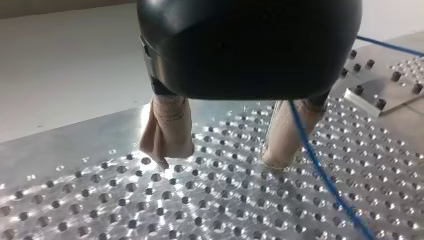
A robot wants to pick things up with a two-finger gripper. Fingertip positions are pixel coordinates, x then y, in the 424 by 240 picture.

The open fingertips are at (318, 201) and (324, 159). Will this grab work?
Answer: No

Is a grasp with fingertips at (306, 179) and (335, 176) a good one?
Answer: Yes

